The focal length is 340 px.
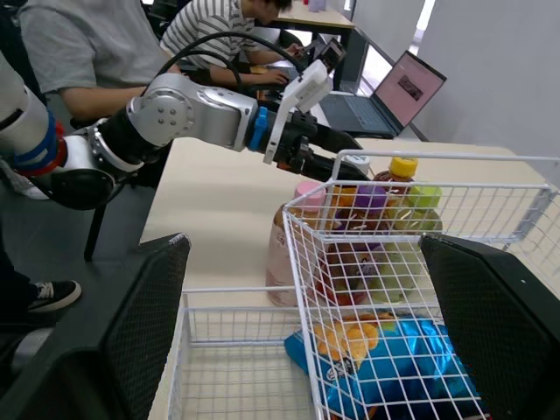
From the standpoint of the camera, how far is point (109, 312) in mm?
61

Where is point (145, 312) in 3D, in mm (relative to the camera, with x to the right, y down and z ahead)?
(-28, 21, 70)

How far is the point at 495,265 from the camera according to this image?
0.235 feet

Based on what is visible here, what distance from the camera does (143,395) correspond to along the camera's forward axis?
0.069 m

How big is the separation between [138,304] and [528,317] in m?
0.072

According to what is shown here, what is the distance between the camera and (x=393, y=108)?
114.3cm

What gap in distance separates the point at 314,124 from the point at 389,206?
0.398ft

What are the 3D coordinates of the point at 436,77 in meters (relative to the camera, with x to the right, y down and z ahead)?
(0.476, -0.414, 1.054)

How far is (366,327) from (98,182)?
0.320 m

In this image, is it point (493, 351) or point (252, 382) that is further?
point (252, 382)

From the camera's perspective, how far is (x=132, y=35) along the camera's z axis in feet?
3.164

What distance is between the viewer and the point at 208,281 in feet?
1.435

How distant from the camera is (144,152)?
386 millimetres

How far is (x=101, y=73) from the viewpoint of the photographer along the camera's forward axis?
0.934 meters

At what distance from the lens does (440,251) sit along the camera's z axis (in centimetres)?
9.2

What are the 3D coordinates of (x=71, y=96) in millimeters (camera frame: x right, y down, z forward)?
(-534, -290, 858)

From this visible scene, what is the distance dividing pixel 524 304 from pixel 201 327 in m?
0.369

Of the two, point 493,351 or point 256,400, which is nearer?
point 493,351

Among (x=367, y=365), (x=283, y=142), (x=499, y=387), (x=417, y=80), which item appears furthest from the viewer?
(x=417, y=80)

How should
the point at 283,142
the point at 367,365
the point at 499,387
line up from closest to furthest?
the point at 499,387 < the point at 367,365 < the point at 283,142

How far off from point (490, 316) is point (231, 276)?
39.6 centimetres

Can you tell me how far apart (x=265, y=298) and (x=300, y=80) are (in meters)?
0.257

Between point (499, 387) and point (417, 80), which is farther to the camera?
point (417, 80)
